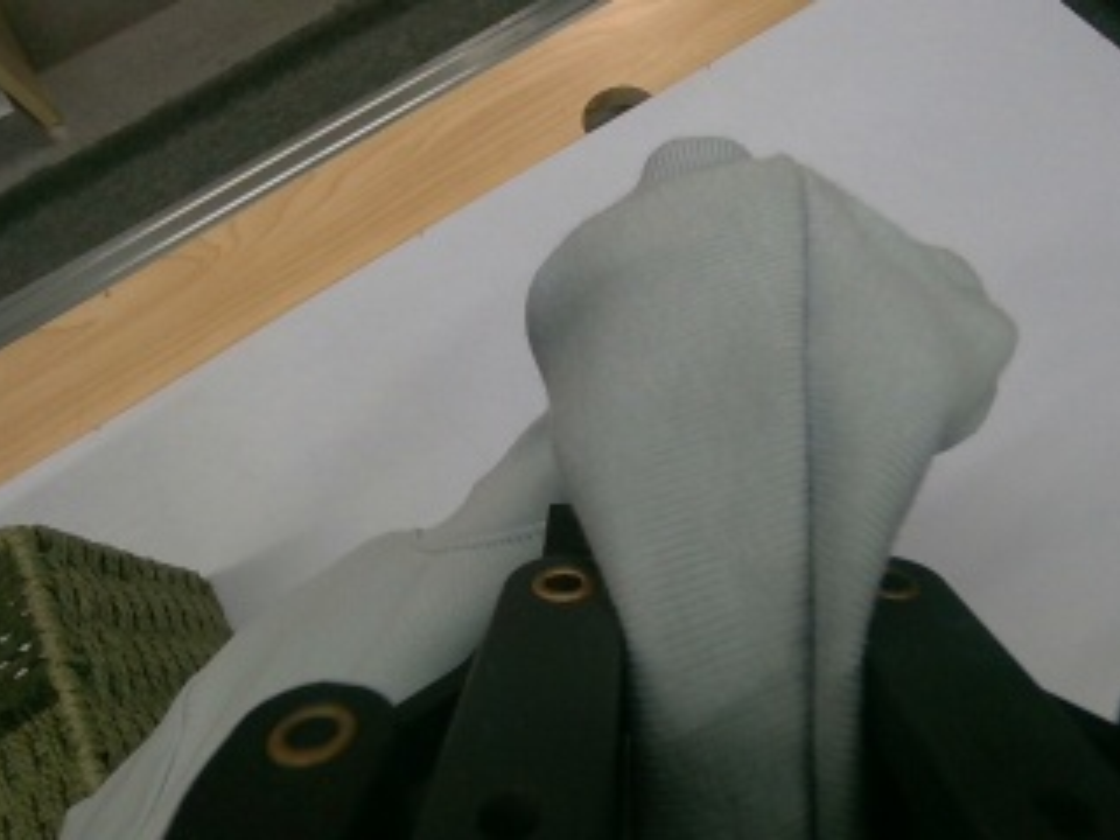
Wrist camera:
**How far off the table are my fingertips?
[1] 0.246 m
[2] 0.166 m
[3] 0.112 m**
1

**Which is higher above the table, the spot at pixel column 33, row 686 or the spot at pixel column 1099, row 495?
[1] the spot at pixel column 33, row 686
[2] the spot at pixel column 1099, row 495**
1

